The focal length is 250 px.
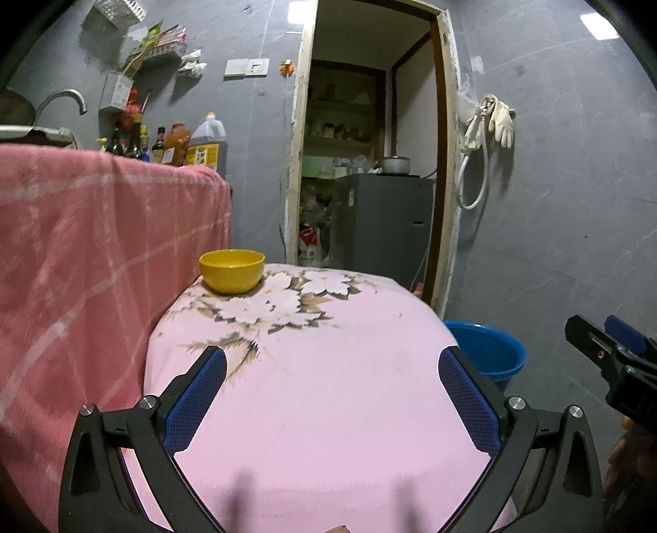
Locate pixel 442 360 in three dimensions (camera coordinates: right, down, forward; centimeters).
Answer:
(5.3, 3.9, 10.5)

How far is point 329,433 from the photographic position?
0.614 ft

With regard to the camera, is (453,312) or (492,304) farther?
(453,312)

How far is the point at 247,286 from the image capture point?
47.0 centimetres

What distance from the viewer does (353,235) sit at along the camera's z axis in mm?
1377

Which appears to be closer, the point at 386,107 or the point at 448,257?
the point at 448,257

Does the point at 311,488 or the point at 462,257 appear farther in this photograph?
the point at 462,257

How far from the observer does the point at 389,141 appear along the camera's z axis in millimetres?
1947

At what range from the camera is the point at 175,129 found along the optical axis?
64.8 cm

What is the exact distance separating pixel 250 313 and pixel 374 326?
19.8 centimetres

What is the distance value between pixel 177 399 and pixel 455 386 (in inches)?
4.22

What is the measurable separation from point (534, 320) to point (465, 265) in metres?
0.467

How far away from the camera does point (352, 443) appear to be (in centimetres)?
17.7

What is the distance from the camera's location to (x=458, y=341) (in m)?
0.595

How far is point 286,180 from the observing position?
86.9 centimetres

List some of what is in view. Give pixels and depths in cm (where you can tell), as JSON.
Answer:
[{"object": "desk", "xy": [329, 410], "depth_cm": 21.4}, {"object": "red checked cloth", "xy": [82, 254]}, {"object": "yellow bowl", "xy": [232, 271], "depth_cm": 43.3}]

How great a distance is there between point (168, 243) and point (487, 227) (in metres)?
1.145

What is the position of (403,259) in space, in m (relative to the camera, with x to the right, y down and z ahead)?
(0.435, -0.102, 1.444)
